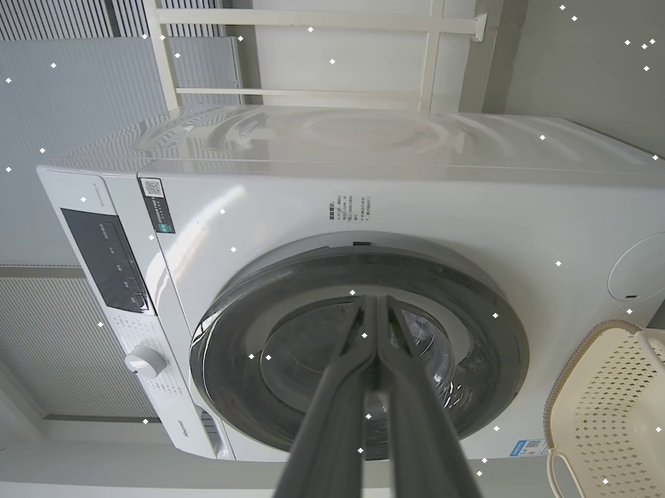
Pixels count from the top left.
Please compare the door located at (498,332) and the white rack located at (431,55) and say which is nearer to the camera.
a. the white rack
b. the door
b. the door
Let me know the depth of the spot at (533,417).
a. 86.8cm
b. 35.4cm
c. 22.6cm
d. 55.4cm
d. 55.4cm
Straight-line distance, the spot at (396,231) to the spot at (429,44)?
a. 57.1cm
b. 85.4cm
b. 85.4cm
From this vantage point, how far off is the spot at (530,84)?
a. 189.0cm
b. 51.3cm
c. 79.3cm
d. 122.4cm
c. 79.3cm
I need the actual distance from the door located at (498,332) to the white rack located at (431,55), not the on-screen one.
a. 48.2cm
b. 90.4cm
b. 90.4cm
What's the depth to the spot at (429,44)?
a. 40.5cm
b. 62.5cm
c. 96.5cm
c. 96.5cm
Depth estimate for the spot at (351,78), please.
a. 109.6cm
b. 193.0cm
a. 109.6cm
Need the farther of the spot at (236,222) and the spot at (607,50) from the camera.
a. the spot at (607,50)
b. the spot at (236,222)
a. the spot at (607,50)
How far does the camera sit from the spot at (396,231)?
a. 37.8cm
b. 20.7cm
a. 37.8cm
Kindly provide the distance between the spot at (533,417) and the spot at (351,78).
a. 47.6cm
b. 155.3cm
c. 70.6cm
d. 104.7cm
d. 104.7cm
